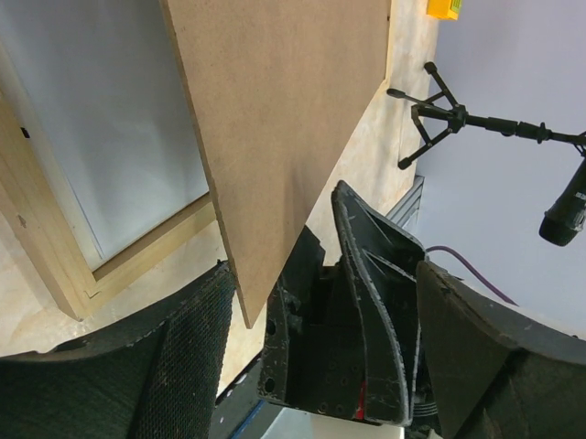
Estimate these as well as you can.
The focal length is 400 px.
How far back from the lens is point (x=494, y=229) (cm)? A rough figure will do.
80 cm.
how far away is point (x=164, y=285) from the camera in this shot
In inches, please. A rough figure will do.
It's 11 in away.
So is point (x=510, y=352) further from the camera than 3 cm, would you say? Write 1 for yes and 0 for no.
1
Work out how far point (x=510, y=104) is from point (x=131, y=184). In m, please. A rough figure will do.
I'd say 0.70 m.
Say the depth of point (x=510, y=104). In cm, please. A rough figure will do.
Its depth is about 68 cm.
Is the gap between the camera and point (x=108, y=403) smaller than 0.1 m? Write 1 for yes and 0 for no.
1
